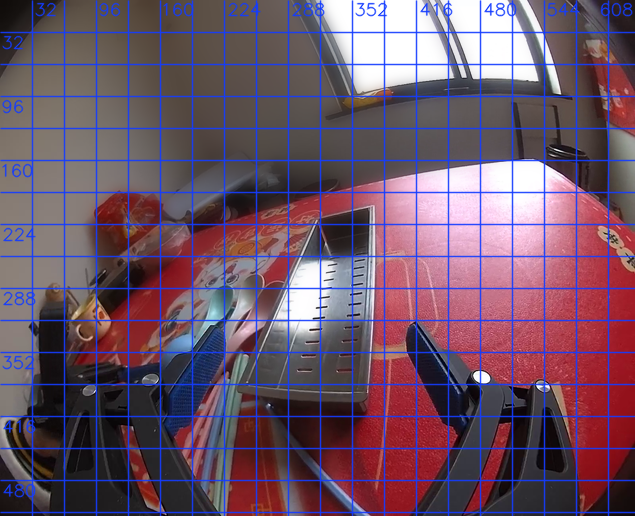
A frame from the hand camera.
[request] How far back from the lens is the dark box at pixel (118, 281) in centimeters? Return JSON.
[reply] {"estimate_cm": 54.7}
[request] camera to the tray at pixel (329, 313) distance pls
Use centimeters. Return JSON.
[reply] {"estimate_cm": 25.6}
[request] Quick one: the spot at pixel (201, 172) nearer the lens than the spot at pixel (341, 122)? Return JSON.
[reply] {"estimate": false}
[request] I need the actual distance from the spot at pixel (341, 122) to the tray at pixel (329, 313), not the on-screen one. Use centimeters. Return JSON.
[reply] {"estimate_cm": 114.0}
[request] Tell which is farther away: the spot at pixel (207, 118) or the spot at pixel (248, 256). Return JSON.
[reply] {"estimate": "spot at pixel (207, 118)"}
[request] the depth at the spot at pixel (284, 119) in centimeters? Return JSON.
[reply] {"estimate_cm": 114.0}
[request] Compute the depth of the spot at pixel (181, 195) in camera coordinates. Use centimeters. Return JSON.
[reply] {"estimate_cm": 102.9}
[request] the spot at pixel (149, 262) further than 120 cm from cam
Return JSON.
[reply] {"estimate": false}
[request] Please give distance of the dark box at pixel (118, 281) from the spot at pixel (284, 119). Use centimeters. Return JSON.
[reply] {"estimate_cm": 109.3}
